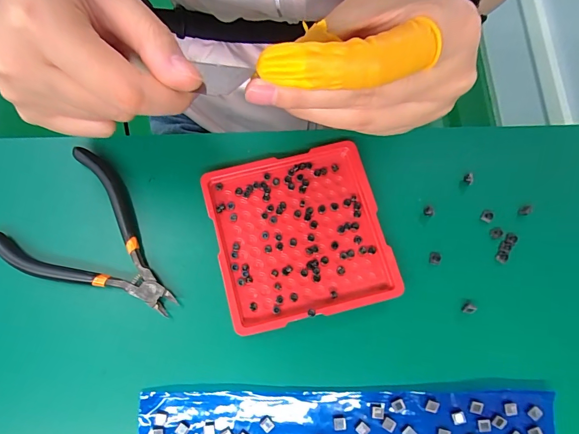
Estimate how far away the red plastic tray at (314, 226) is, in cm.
22.0
